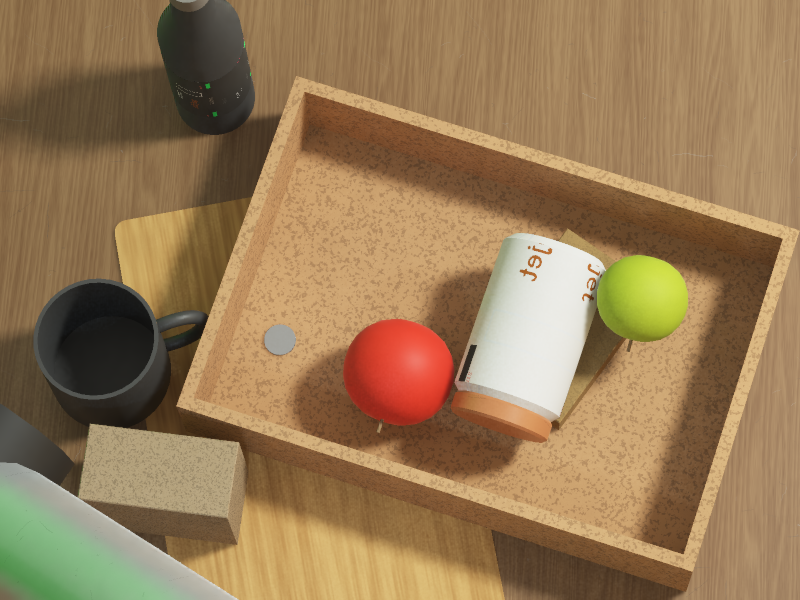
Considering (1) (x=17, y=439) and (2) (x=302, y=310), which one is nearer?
(1) (x=17, y=439)

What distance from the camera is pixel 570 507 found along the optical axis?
7.367 ft

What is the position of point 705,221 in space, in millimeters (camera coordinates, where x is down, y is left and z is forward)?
(-56, -220, 2243)

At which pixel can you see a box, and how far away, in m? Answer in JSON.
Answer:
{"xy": [165, 483], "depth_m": 2.166}

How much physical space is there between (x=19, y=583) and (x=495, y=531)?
1.768 feet

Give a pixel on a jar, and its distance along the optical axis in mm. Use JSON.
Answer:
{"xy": [528, 337], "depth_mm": 2186}

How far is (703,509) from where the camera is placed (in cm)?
216.9

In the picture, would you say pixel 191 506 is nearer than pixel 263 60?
Yes

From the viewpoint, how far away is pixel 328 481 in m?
2.259

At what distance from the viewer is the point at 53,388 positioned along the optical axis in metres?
2.211

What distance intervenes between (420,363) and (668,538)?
0.222 metres

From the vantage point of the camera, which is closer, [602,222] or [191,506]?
[191,506]

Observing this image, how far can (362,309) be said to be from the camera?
90.19 inches

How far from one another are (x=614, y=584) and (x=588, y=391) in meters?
0.143

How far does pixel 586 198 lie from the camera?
228.2cm

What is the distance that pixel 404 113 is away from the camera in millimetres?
2256

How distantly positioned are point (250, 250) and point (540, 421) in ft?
0.804

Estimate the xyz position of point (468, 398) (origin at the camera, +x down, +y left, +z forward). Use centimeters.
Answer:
(6.9, -4.8, 219.4)

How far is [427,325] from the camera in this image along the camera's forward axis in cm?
228.6
